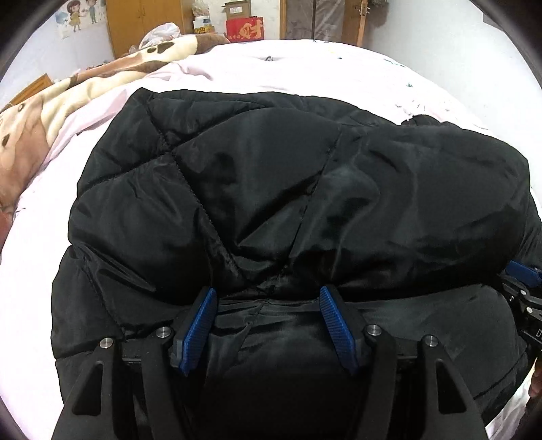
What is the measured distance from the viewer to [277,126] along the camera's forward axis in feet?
0.337

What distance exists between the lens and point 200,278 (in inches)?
4.23

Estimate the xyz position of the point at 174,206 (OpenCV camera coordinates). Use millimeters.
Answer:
(-50, -16, 104)

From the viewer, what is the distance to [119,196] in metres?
0.103

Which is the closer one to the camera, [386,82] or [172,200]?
[172,200]

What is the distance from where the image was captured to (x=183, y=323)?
0.248ft

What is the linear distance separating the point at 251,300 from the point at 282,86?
1.171 feet

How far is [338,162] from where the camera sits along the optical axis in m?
0.102

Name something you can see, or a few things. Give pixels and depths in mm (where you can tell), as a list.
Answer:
- brown-and-cream plush blanket (50,112)
- bulky black quilted padded jacket (271,189): 100 mm

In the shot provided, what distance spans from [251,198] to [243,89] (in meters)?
0.317

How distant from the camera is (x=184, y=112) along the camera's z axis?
11.0 cm

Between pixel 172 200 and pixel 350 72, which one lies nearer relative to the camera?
pixel 172 200

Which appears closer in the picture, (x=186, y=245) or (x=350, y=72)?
(x=186, y=245)

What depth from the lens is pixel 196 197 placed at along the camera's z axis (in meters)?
0.107

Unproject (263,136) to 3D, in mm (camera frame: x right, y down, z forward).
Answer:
(-3, -54, 102)

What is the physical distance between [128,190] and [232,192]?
6.8cm

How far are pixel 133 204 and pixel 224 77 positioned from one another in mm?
396

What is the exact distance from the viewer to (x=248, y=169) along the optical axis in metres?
0.102
